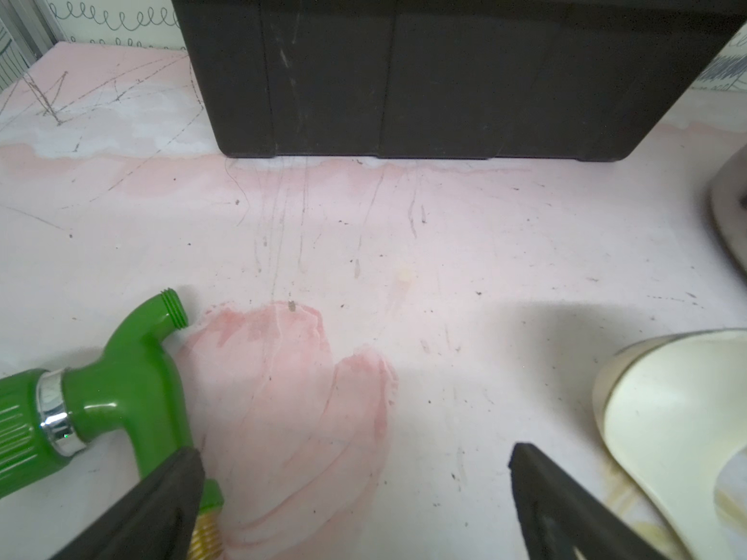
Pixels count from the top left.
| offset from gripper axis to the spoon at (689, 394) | 15.0 cm right, 2.0 cm down. |
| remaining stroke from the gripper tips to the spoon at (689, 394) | 4.5 cm. |
